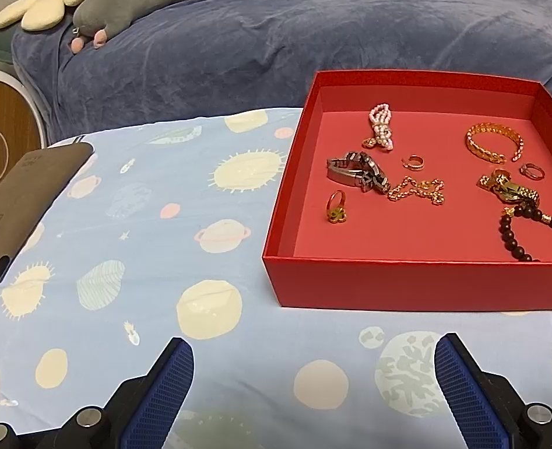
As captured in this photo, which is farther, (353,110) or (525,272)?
(353,110)

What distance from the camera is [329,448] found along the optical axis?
15.6 cm

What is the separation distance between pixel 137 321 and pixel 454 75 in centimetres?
35.4

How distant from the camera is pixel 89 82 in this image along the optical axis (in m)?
0.879

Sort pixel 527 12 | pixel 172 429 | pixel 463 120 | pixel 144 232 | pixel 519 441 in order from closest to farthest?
1. pixel 519 441
2. pixel 172 429
3. pixel 144 232
4. pixel 463 120
5. pixel 527 12

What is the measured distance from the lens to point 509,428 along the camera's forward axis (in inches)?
2.22

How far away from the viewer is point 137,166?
1.202 feet

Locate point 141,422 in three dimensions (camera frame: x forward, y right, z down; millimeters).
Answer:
(70, -32, 44)

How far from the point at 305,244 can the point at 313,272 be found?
2.63 inches

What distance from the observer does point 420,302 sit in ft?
0.620

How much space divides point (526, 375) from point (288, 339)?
14.3cm

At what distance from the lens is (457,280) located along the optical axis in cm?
16.9

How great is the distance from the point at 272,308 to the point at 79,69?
1.017m

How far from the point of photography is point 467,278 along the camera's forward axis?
0.546 ft

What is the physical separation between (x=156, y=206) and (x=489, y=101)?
1.128 ft

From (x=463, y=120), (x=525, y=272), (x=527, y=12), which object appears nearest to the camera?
(x=525, y=272)

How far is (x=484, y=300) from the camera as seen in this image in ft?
0.580

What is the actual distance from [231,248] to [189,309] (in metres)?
0.056

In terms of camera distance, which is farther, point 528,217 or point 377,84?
point 377,84

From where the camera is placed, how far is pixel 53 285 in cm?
27.2

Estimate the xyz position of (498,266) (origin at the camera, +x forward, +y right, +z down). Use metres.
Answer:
(0.155, 0.111, 0.020)

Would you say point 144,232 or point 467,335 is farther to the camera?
point 144,232

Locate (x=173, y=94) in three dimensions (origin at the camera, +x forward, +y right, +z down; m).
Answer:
(0.846, -0.263, -0.328)
